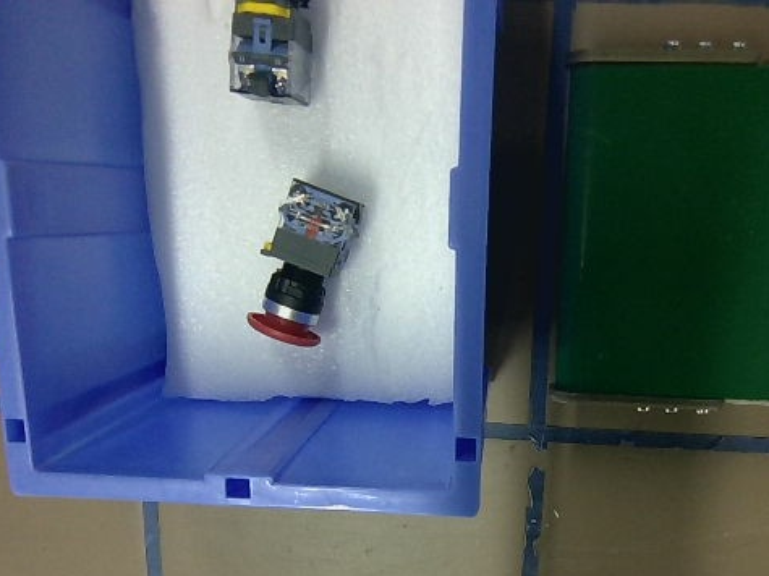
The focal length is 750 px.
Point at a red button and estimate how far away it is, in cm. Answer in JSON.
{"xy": [301, 267], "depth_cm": 36.6}
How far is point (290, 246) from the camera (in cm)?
36.3
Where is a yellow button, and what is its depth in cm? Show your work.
Location: (264, 49)
Edges: (230, 52), (311, 52)
Apparent span = 311 - 230 = 81 px
Actual span ≈ 3.9 cm
Depth = focal length * actual span / apparent span = 750 * 3.9 / 81 = 36.1 cm
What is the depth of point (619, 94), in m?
0.325
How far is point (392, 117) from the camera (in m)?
0.374
